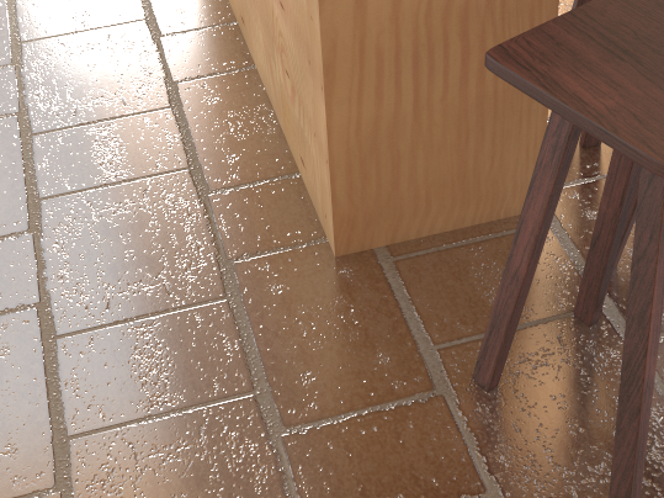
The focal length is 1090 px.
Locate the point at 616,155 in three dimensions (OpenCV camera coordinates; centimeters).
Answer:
(54, -18, 208)

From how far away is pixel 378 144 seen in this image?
2.49m

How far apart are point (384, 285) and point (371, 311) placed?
0.09 meters

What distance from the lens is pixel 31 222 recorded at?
9.32 ft

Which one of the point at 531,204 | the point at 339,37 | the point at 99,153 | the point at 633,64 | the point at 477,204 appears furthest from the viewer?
the point at 99,153

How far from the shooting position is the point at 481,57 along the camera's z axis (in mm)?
2404

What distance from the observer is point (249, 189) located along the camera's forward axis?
289 cm

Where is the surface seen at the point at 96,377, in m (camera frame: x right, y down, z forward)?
(-0.52, 0.29, 2.44)

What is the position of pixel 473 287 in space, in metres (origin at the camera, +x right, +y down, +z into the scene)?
(0.33, 0.09, 2.59)

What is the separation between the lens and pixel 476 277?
261cm

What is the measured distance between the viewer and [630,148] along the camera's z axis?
1.60m

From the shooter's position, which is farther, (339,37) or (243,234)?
(243,234)

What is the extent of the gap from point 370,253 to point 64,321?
0.75 metres

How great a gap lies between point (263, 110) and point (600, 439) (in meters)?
1.41

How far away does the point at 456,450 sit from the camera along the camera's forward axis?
7.39 feet

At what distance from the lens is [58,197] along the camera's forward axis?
2907 millimetres

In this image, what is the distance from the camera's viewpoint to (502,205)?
8.95 feet

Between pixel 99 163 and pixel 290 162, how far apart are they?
1.74ft

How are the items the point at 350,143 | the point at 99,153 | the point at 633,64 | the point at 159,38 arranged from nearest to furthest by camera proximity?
1. the point at 633,64
2. the point at 350,143
3. the point at 99,153
4. the point at 159,38

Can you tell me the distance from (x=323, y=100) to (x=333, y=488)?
823 millimetres

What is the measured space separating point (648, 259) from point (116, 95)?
1923 millimetres

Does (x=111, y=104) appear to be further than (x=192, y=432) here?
Yes

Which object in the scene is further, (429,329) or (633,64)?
(429,329)
